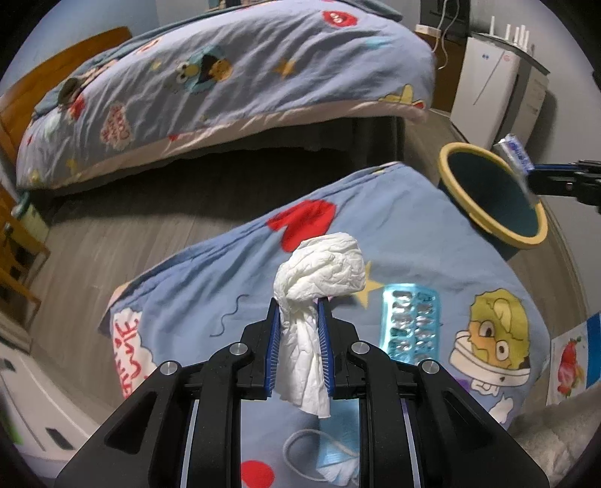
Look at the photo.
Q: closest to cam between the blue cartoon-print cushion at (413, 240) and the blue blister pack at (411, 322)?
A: the blue blister pack
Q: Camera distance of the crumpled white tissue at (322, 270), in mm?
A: roughly 113 millimetres
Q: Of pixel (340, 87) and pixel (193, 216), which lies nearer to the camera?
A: pixel (340, 87)
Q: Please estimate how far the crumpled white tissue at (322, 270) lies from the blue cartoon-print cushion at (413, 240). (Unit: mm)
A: roughly 207 millimetres
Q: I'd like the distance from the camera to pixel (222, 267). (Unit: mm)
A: roughly 251 millimetres
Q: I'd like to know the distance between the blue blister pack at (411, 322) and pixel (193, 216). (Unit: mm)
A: roughly 627 millimetres
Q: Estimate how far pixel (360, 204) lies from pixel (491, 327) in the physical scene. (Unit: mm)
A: roughly 240 millimetres
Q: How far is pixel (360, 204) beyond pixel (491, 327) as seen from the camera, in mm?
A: roughly 106 millimetres
